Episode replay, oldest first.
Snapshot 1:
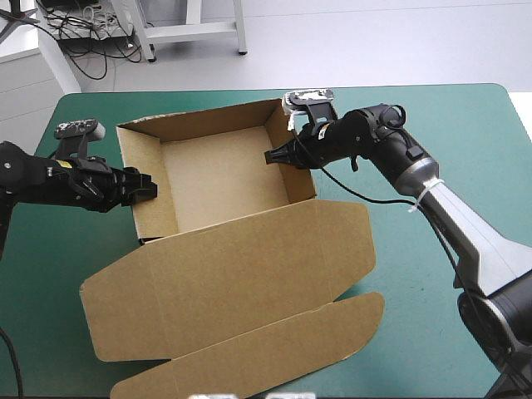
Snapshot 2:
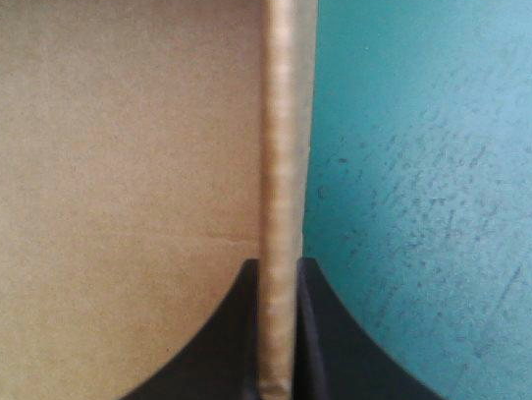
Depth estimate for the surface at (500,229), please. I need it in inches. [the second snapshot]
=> Along the camera's viewing axis, the surface at (500,229) is 11 inches out.
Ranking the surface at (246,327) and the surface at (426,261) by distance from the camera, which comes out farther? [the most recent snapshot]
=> Of the surface at (246,327) and the surface at (426,261), the more remote from the camera is the surface at (426,261).
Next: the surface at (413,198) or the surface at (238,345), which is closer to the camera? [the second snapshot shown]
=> Comparing the surface at (413,198) with the surface at (238,345), the nearer to the camera is the surface at (238,345).
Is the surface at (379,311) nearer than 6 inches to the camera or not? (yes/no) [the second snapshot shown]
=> no
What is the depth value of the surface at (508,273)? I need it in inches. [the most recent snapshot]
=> From the look of it, the surface at (508,273) is 10 inches from the camera.
